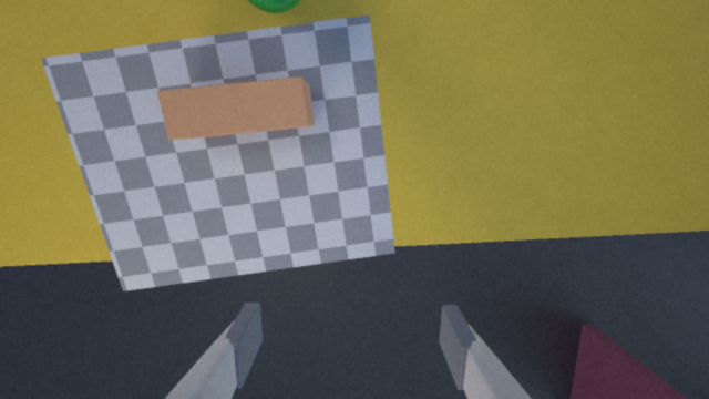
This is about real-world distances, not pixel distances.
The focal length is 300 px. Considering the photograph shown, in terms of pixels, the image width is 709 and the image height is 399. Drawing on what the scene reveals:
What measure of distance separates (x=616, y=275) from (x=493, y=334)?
68.3 cm

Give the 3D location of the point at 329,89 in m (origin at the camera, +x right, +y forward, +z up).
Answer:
(-0.033, 0.403, 0.148)

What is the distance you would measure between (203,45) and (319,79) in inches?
5.98

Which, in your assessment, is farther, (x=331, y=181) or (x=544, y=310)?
(x=544, y=310)

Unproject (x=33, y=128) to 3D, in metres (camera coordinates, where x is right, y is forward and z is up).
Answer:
(-0.425, 0.399, 0.095)

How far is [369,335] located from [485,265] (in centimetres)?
68.4

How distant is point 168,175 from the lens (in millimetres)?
421

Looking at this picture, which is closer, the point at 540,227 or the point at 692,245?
the point at 540,227

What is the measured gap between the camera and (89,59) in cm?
38.2

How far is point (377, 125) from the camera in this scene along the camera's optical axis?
0.417 meters

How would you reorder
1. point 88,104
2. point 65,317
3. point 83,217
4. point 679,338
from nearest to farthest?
1. point 88,104
2. point 83,217
3. point 65,317
4. point 679,338

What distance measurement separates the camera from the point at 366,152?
1.396 feet

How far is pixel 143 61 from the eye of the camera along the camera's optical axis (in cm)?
38.6

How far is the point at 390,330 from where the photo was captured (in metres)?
1.548

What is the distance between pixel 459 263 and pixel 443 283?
127 mm

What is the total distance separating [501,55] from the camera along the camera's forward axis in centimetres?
40.3

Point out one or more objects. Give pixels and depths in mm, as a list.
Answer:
- block (236, 108): 326 mm

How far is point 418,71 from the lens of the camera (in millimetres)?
403
